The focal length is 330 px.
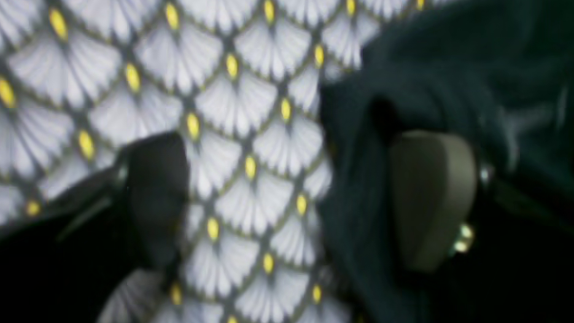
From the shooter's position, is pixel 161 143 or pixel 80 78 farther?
pixel 80 78

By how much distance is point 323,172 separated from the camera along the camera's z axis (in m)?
0.15

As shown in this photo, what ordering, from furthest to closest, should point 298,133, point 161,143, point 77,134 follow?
point 298,133 > point 77,134 > point 161,143

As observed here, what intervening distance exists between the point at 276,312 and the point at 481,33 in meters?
0.16

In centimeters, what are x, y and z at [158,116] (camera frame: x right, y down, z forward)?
(-4.8, -1.6, 12.5)

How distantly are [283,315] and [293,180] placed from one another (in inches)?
2.28

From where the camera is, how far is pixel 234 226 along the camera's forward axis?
0.13 metres

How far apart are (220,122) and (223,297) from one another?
0.07m

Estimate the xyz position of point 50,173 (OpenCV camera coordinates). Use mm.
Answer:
(-81, 4, 115)

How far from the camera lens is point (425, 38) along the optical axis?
145 mm

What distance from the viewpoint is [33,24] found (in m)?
0.12

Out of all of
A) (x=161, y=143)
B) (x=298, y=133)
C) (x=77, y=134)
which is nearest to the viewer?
(x=161, y=143)

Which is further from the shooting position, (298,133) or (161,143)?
(298,133)

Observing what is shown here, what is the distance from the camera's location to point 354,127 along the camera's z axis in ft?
0.38

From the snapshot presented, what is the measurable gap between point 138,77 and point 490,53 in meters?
0.16

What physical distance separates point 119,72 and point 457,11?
149 mm

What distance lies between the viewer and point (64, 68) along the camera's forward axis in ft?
0.38

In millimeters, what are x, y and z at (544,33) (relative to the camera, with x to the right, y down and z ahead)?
(138, -68, 178)

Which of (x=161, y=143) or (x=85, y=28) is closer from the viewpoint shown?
(x=161, y=143)

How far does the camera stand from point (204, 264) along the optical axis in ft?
0.42

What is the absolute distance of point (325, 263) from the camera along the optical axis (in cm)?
14.6

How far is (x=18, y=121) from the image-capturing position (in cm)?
11.3
